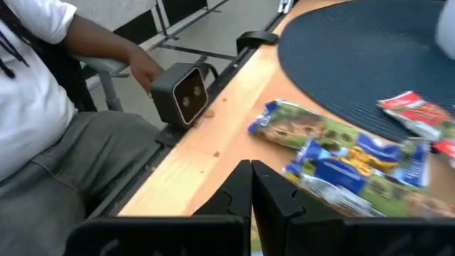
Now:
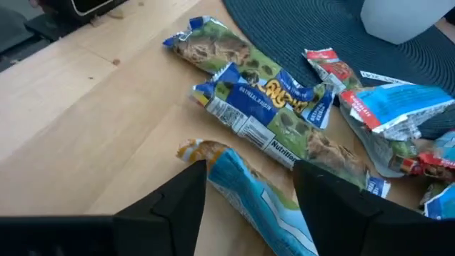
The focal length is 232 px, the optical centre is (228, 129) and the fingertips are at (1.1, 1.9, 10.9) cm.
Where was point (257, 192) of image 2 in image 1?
out of view
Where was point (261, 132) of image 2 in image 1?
[354, 201]
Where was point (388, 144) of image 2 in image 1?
out of view
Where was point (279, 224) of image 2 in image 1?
out of view
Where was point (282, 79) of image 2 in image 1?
[364, 144]
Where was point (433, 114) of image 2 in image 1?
out of view
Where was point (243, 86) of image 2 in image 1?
[327, 161]
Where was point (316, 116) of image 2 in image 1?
[413, 173]
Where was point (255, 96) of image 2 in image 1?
[341, 169]
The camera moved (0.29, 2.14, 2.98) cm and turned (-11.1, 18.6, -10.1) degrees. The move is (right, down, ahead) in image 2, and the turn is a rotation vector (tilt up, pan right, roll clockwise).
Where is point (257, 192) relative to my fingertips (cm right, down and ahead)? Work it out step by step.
In image 1: out of view, so can't triangulate
Depth by eye ≈ 10.4 cm
Right of the camera = (x − centre x) × depth / focal length = (257 − 228) × 10.4 / 232 = 1.3 cm
Down from the camera = (y − centre y) × depth / focal length = (192 − 129) × 10.4 / 232 = 2.8 cm
Offset = (right, down, depth) − fingertips = (1.3, 2.8, 10.4) − (1.1, 1.9, 10.9) = (0.2, 0.9, -0.5) cm
Would closing now pinch that exact spot? yes
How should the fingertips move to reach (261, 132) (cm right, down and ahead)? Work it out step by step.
In image 1: (354, 201)
Lens distortion: small
With the camera's turn undone = (354, 201) rotated by (11.1, -18.6, 10.1) degrees = (257, 161)
Shift in y = 161 − 132 = 29 px
Pixels from centre = 161 − 129 = 32 px
Depth = (focal length × move down − pixels from centre × move ahead) / shift = (232 × 2.14 − 32 × 2.98) / 29 = (496.48 − 95.36) / 29 = 401.12 / 29 = 13.8 cm
Right of the camera = (x − centre x) × depth / focal length = (261 − 228) × 13.8 / 232 = 2.0 cm
Down from the camera = (y − centre y) × depth / focal length = (132 − 129) × 13.8 / 232 = 0.2 cm
Offset = (right, down, depth) − fingertips = (2.0, 0.2, 13.8) − (1.1, 1.9, 10.9) = (0.9, -1.7, 2.9) cm
Would closing now pinch that exact spot? no
